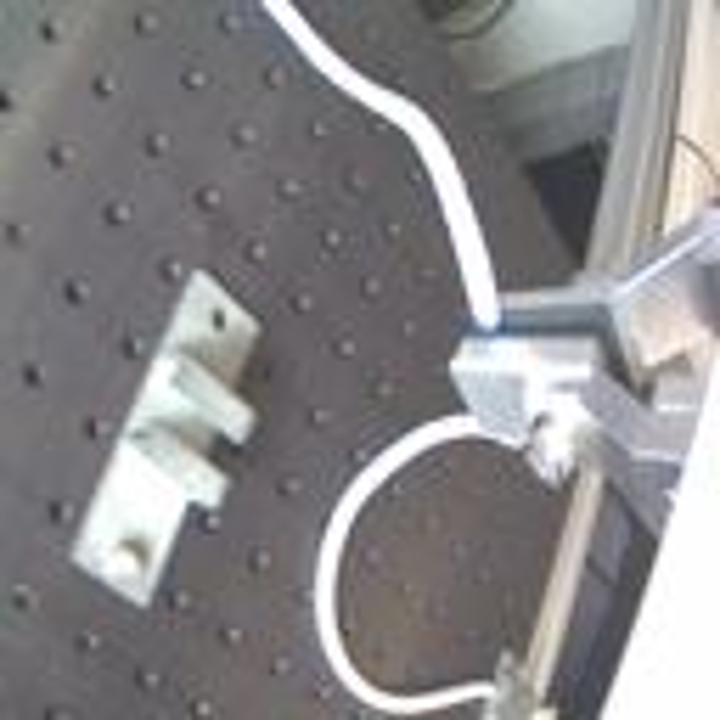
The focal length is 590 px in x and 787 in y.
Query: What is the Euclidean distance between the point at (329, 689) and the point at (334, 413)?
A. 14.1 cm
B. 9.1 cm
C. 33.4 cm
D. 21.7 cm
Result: B
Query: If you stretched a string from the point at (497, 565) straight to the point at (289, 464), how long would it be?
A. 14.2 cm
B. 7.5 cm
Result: A
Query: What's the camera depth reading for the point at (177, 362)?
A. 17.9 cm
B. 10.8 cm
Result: A
